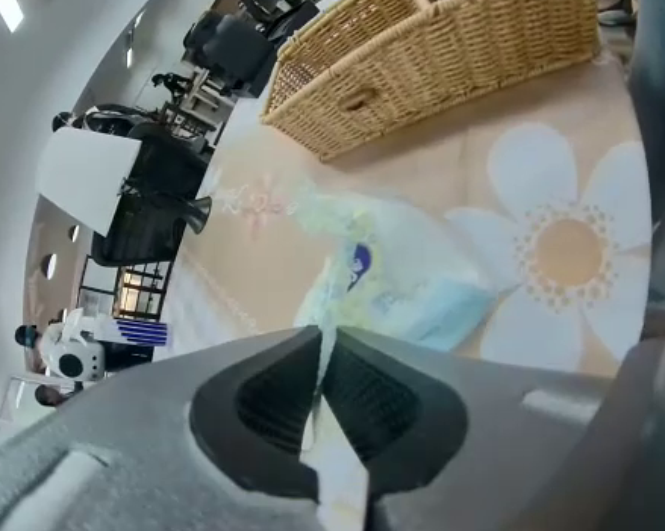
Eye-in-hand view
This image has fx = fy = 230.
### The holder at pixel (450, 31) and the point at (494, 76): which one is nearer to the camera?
The holder at pixel (450, 31)

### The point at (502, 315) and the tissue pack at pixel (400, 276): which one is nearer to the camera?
The point at (502, 315)

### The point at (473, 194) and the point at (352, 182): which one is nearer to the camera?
The point at (473, 194)

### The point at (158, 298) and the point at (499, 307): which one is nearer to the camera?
The point at (499, 307)

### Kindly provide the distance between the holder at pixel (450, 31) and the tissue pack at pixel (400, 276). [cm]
Approx. 17.2 centimetres

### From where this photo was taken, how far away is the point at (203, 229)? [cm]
Approx. 47.2 centimetres

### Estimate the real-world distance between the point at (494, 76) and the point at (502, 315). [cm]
Approx. 16.9 centimetres

